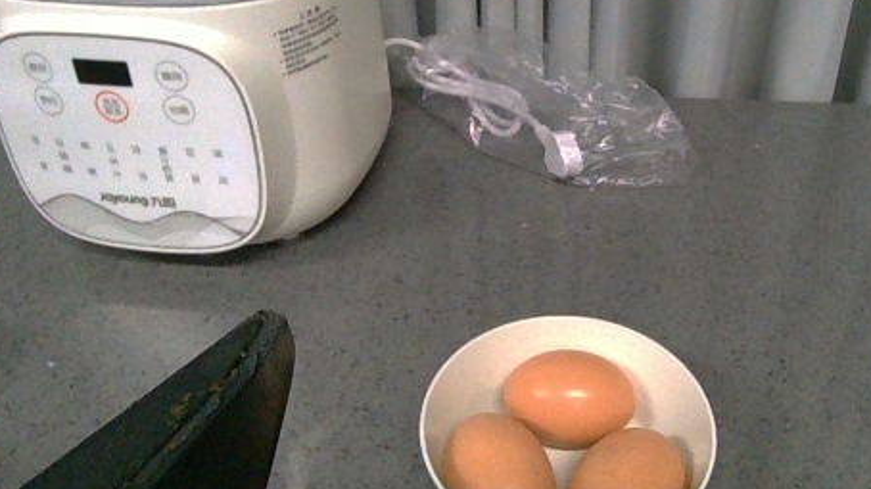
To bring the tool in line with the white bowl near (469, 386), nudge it left.
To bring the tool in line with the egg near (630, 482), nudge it right.
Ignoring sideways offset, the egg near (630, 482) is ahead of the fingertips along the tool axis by 4 inches.
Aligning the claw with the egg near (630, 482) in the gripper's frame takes 1 inch to the right and 7 inches down.
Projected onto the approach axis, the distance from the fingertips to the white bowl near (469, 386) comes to 7 inches.
